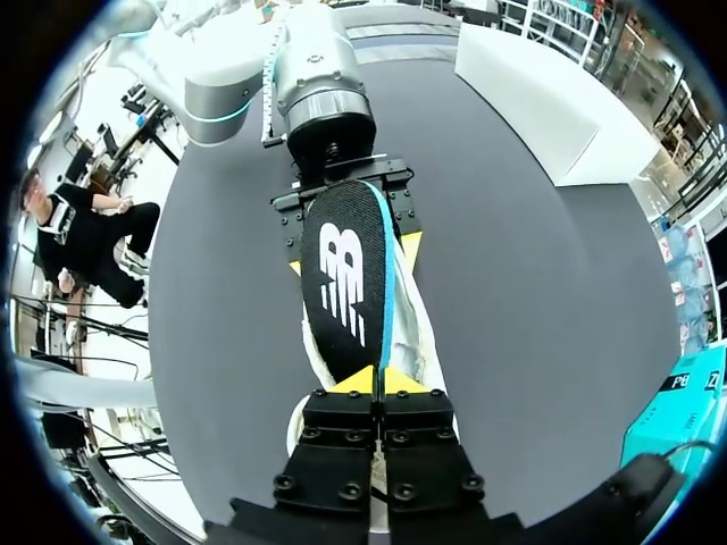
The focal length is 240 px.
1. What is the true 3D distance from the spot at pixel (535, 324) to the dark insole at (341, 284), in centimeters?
Roughly 21.7 centimetres.
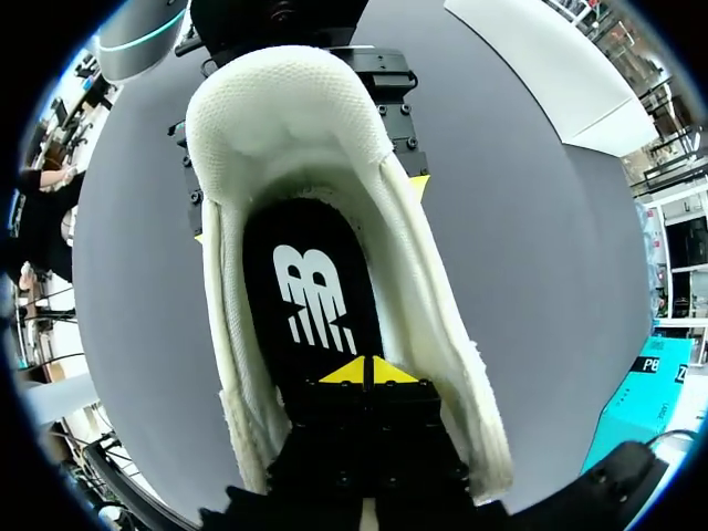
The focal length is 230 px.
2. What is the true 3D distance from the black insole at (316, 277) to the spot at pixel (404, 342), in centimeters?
Roughly 4.9 centimetres.
